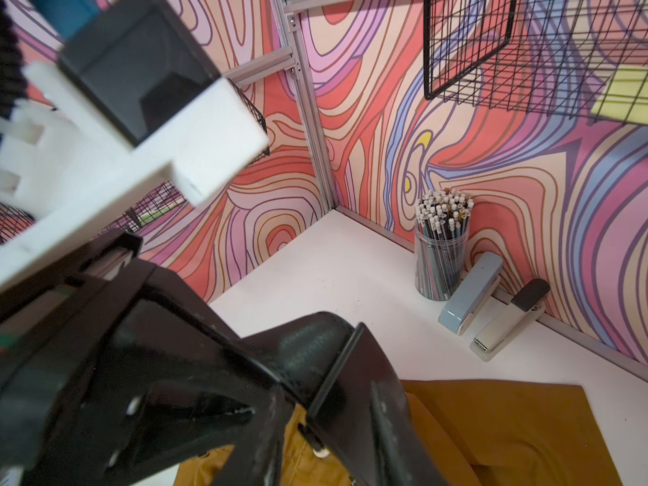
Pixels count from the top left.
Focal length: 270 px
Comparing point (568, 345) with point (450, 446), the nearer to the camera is point (450, 446).
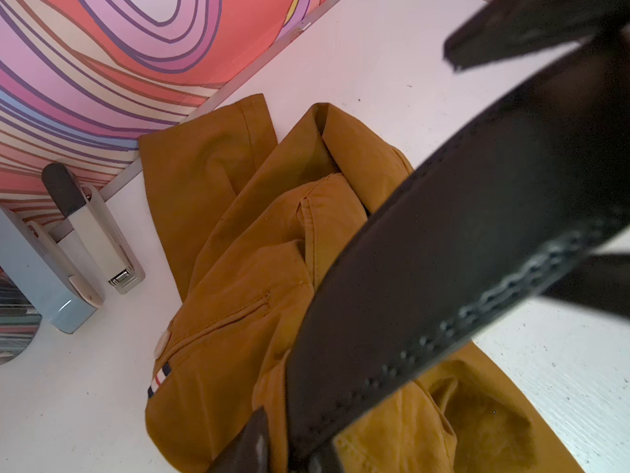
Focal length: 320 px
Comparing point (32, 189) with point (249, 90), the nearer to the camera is point (32, 189).
